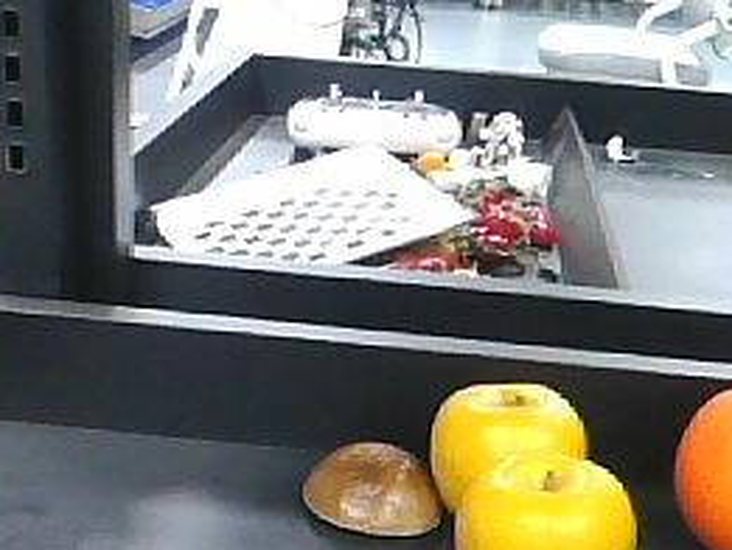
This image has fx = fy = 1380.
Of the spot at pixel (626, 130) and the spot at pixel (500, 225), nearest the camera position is the spot at pixel (500, 225).
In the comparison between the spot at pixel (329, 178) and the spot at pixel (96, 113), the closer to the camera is the spot at pixel (96, 113).
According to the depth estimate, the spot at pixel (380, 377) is 83 centimeters from the camera.
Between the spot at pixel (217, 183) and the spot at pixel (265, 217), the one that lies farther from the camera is the spot at pixel (217, 183).
